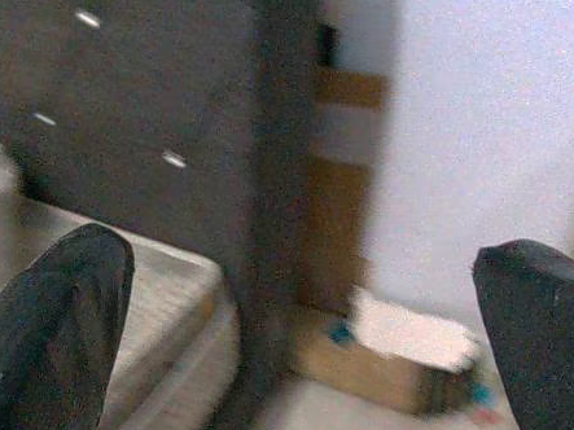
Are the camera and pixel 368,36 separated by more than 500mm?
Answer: yes
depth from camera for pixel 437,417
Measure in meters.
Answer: 1.011m
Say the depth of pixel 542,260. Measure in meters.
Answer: 0.088m
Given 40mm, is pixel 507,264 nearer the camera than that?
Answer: no
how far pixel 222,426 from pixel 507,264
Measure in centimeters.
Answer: 82.1cm
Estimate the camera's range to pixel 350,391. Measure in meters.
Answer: 1.038m
